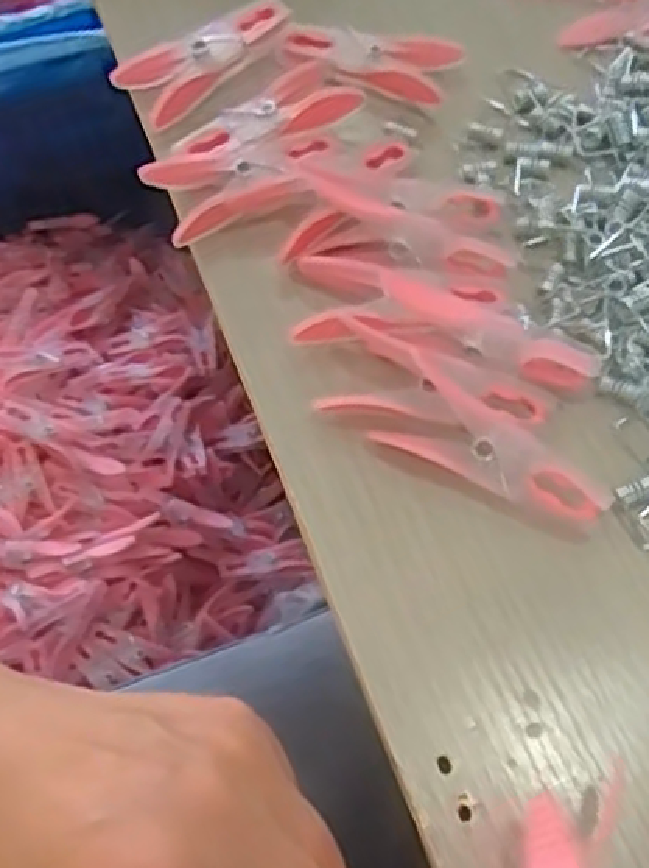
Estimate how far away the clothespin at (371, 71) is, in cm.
39.5
